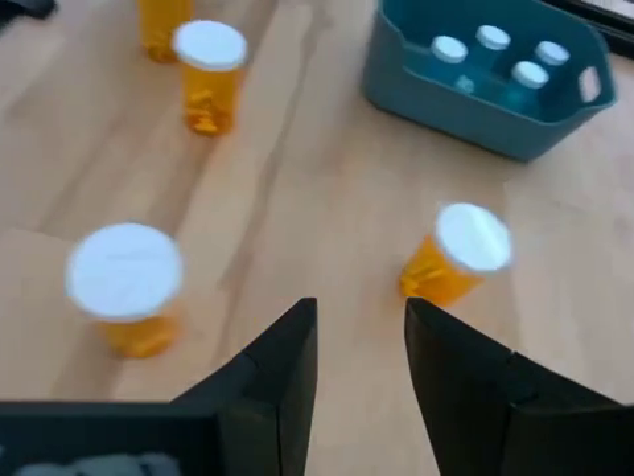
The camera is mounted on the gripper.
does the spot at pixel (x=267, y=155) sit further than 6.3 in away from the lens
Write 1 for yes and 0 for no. 1
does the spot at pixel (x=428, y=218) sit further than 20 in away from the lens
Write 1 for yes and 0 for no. 0
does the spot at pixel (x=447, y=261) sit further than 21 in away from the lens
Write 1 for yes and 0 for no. 0
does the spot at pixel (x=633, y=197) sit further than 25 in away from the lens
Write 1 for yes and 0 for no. 0
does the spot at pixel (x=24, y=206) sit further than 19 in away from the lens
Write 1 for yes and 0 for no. 0
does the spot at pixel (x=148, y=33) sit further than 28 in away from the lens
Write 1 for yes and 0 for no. 0
